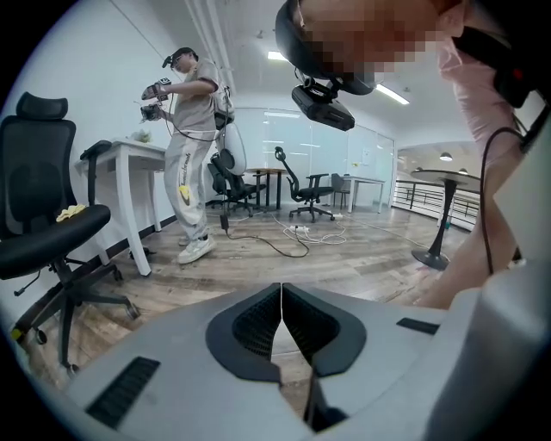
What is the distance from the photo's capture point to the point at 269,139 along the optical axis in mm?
2715

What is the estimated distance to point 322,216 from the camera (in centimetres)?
204.5

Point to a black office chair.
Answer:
(43, 225)

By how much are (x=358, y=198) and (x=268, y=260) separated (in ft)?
11.704

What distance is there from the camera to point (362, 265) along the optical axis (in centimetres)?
75.3

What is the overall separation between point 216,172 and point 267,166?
1176 millimetres

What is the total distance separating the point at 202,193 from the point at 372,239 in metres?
1.588

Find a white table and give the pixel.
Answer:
[129,157]

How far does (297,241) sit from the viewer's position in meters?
1.111

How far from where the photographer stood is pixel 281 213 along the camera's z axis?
7.081 ft

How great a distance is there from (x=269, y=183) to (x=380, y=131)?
3855 mm

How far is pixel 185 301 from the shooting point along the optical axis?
1.494ft

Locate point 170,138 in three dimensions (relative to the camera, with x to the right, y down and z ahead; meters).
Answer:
(-1.381, -1.048, 1.207)

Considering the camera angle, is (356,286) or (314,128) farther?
(314,128)

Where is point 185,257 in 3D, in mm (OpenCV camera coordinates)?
(-593, 234, 714)

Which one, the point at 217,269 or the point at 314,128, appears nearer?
the point at 217,269

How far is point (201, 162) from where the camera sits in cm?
72.7

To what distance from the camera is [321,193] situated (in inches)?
65.92

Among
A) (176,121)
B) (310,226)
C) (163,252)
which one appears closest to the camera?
(176,121)
